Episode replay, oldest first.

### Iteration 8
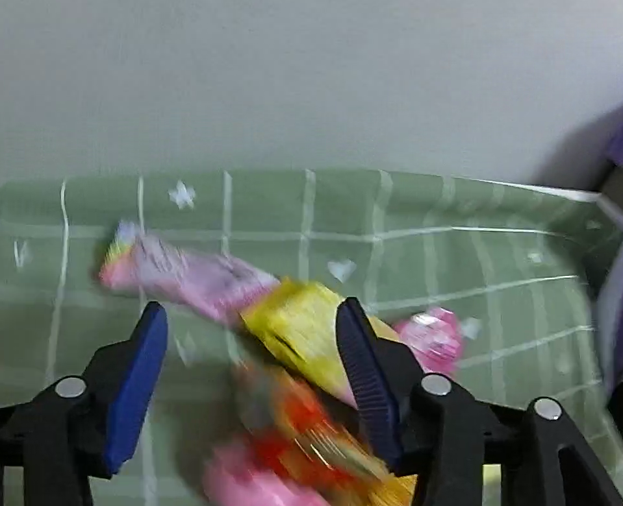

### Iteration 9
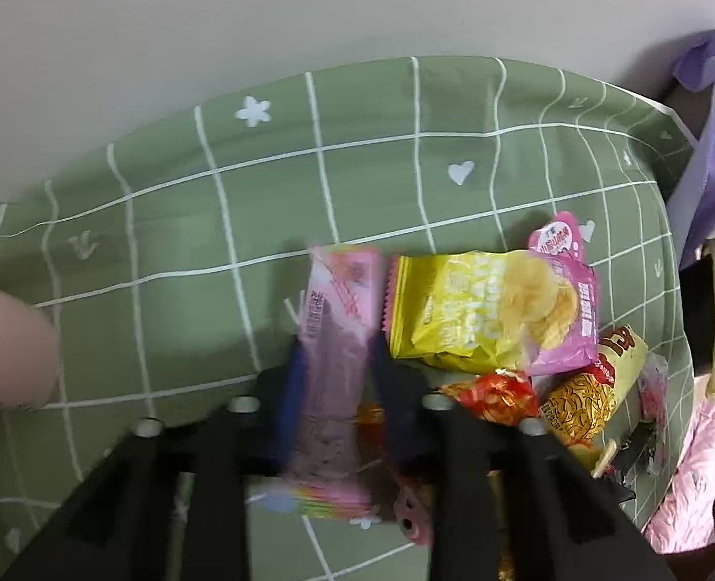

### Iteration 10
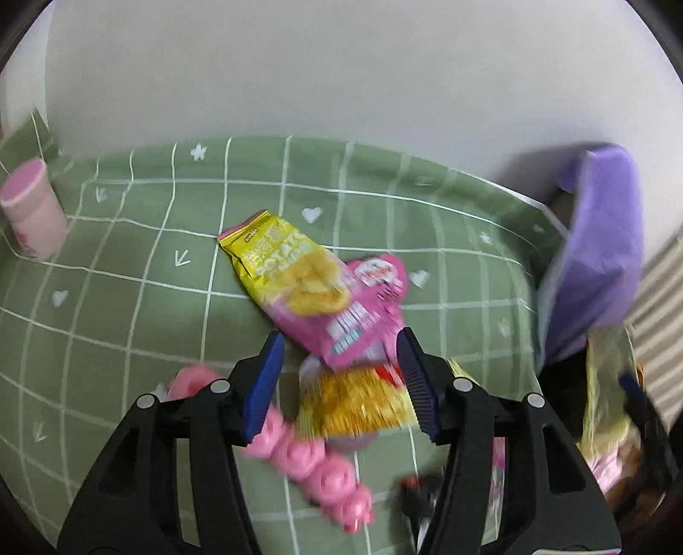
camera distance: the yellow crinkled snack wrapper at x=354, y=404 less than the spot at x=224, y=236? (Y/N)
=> Y
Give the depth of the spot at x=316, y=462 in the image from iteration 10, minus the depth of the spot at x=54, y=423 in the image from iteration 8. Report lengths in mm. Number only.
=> 59
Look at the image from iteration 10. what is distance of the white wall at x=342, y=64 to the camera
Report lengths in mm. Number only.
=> 136
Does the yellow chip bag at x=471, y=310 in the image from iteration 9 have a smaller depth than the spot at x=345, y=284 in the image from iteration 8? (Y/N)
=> Y
